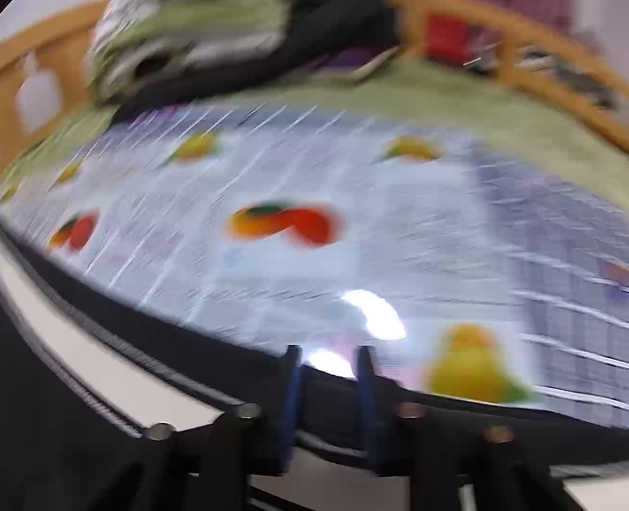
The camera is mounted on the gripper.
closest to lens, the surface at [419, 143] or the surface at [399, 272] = the surface at [399, 272]
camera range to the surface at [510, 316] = 0.16 meters
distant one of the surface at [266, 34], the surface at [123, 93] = the surface at [123, 93]
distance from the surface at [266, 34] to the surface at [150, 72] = 0.25 meters
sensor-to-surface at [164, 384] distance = 0.12 meters
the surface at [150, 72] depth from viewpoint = 0.46 meters
